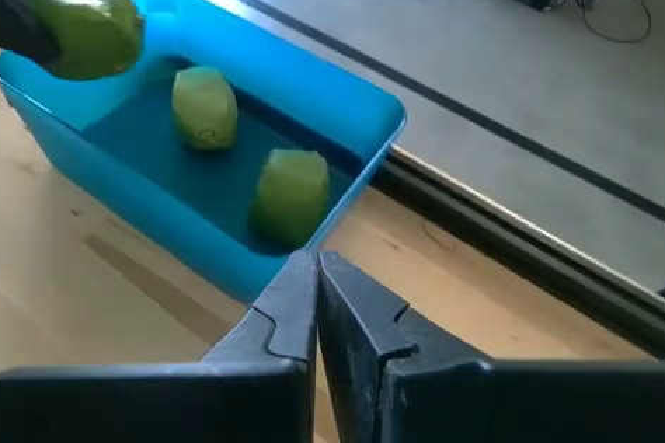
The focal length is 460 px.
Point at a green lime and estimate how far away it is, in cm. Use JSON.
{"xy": [89, 13], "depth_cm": 19.1}
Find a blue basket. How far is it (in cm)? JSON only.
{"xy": [191, 38], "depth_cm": 30.2}
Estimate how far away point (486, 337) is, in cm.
23.7
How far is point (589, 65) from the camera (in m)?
2.01
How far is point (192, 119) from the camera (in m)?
0.26
